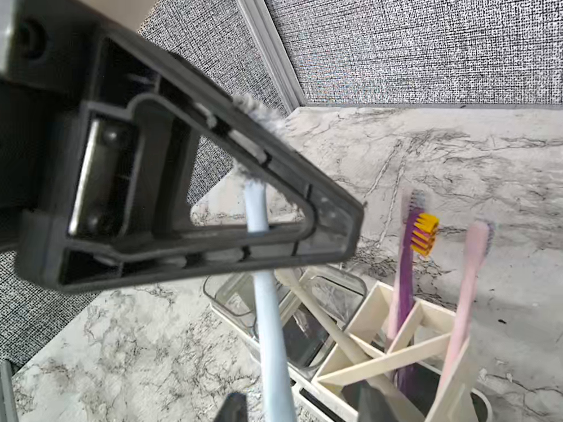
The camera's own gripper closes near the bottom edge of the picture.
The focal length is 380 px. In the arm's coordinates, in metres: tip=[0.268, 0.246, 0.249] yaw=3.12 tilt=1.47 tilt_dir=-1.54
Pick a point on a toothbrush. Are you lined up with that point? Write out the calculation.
Toothbrush: at (461, 326)
Spot straight below the gripper: below the picture
Gap right in the picture: about 0.048 m
Gap up in the picture: about 0.092 m
Picture right, in the arm's axes = (cos(yaw), sin(yaw)) = (cos(3.12), sin(3.12)) = (-1.000, 0.022)
Picture up, in the arm's axes = (-sin(yaw), cos(yaw)) = (-0.022, -1.000)
Move = gap right * picture right + gap up * picture up = 0.048 * (-1.000, 0.022) + 0.092 * (-0.022, -1.000) = (-0.050, -0.091) m
Goal = tip + move = (0.268, 0.246) + (-0.050, -0.091) = (0.218, 0.155) m
Distance to move = sqrt((-0.050)^2 + (-0.091)^2) = 0.104 m
Lined up (within 0.02 m)? 0.104 >= 0.02, so no
